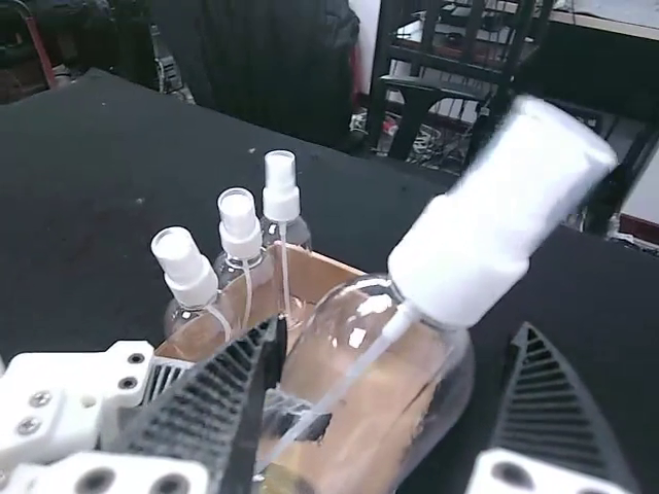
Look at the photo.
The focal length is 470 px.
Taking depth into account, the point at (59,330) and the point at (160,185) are 18 centimetres apart.
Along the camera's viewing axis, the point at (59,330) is 34 centimetres out.
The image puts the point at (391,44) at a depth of 122 centimetres.
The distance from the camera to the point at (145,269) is 39 centimetres.
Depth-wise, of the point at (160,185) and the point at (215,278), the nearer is the point at (215,278).
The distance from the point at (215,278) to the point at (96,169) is 33 centimetres.
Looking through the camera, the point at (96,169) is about 49 centimetres away.
